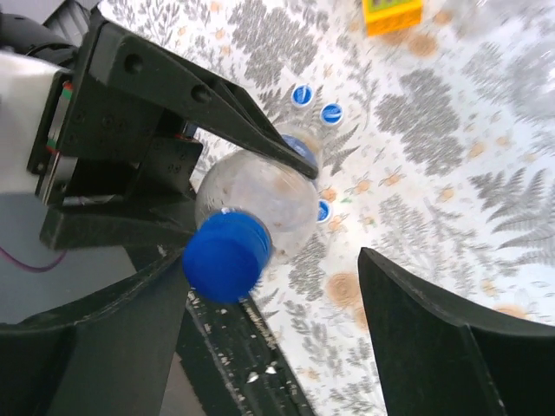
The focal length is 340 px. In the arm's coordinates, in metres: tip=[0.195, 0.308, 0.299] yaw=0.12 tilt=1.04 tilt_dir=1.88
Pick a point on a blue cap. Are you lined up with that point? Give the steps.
Blue cap: at (226, 256)
Going straight down, the gripper lands at: (274, 255)
Offset right in the picture ≈ -0.007 m
Offset up in the picture ≈ 0.000 m
Picture right, in the arm's axes = (cos(yaw), sin(yaw)) = (cos(0.12), sin(0.12)) = (0.993, 0.120)
Picture up, in the arm's axes = (-sin(yaw), cos(yaw)) = (-0.120, 0.993)
Move = offset right · picture right + offset up · picture up = -0.007 · (0.993, 0.120) + 0.000 · (-0.120, 0.993) = (-0.007, -0.001) m
Target = tip + move = (0.195, 0.308) + (-0.007, -0.001) = (0.188, 0.307) m
Distance to move = √((-0.007)² + (-0.001)²) = 0.007 m
Lined up (within 0.02 m)? 0.007 < 0.02, so yes
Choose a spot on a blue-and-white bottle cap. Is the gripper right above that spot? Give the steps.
Blue-and-white bottle cap: at (332, 112)
Going straight down, the gripper lands at: (274, 255)
Offset right in the picture ≈ -0.011 m (measured parallel to the ground, though from here the point appears right of the landing spot)
Offset up in the picture ≈ 0.180 m
Picture right, in the arm's axes = (cos(yaw), sin(yaw)) = (cos(0.12), sin(0.12)) = (0.993, 0.120)
Picture up, in the arm's axes = (-sin(yaw), cos(yaw)) = (-0.120, 0.993)
Move = offset right · picture right + offset up · picture up = -0.011 · (0.993, 0.120) + 0.180 · (-0.120, 0.993) = (-0.033, 0.177) m
Target = tip + move = (0.195, 0.308) + (-0.033, 0.177) = (0.162, 0.485) m
Distance to move = √((-0.033)² + 0.177²) = 0.180 m
Lined up (within 0.02 m)? 0.180 ≥ 0.02, so no
